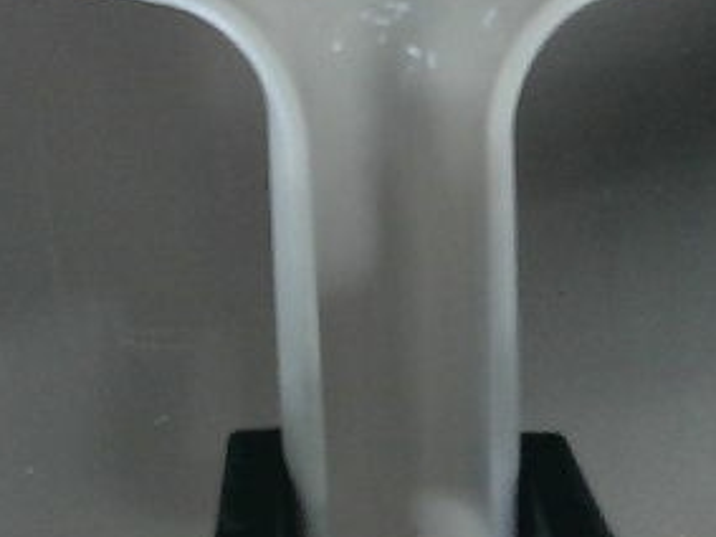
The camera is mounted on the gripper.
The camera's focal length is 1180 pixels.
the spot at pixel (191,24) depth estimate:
22 centimeters
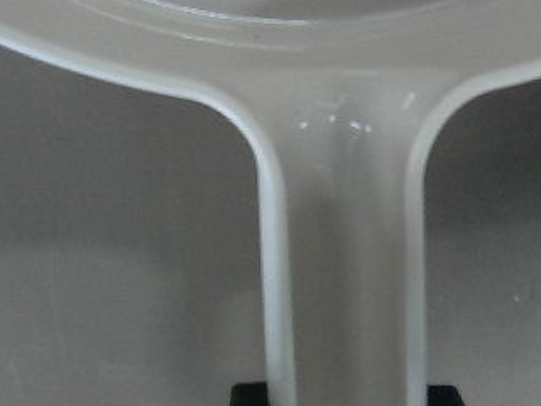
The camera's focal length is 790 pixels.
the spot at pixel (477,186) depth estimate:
22 centimeters
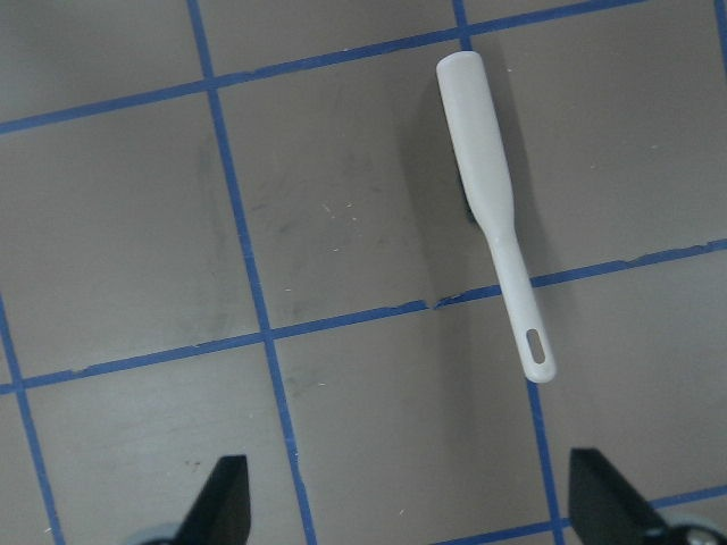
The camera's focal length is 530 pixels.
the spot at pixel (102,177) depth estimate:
49 centimeters
